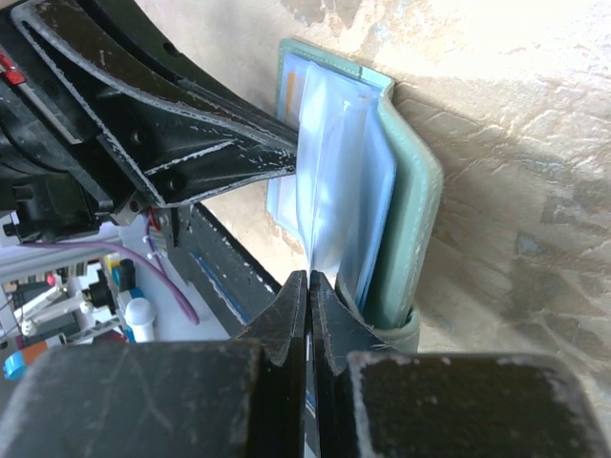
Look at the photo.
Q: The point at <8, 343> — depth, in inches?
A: 40.4 inches
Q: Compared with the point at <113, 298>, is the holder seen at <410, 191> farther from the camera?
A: no
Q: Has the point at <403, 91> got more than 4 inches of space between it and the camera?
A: yes
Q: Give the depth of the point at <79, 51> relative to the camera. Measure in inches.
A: 5.6 inches
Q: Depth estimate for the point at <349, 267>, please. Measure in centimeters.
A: 14.9 centimeters
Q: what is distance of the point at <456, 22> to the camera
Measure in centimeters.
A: 12.3 centimeters
